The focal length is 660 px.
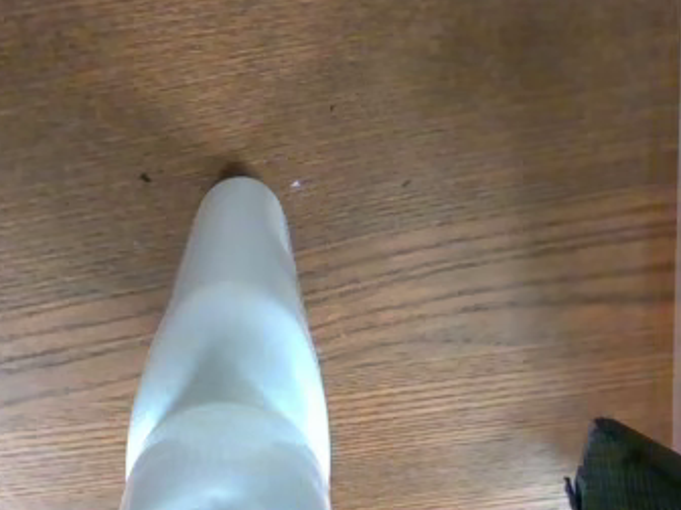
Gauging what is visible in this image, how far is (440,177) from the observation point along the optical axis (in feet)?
0.627

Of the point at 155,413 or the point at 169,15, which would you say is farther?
the point at 169,15

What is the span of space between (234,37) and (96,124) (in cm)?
4.5

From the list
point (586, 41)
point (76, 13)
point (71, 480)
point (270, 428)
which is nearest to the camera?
point (270, 428)

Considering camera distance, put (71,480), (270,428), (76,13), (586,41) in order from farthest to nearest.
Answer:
1. (71,480)
2. (586,41)
3. (76,13)
4. (270,428)

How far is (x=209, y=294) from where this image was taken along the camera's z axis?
0.102 m

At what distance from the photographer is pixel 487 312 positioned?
20.6 centimetres

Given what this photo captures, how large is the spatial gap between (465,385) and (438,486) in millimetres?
37

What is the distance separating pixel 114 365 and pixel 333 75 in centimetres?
10.7

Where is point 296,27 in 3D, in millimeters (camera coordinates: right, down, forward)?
(-12, -61, 173)

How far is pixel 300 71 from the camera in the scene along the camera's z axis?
177 millimetres

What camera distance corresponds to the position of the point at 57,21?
16.4 centimetres

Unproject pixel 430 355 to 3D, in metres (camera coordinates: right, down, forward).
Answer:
(0.027, 0.031, 0.208)

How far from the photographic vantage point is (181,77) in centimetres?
17.3

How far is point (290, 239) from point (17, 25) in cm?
9.5

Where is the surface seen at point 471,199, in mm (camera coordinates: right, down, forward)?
(37, -16, 194)

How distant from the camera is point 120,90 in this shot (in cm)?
17.2

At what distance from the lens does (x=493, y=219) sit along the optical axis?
0.197 m

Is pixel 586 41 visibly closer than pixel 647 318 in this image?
Yes

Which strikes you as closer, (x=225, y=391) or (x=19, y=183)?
(x=225, y=391)

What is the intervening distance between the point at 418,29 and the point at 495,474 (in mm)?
143

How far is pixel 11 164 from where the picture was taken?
0.569 ft

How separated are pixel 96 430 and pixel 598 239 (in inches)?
6.42
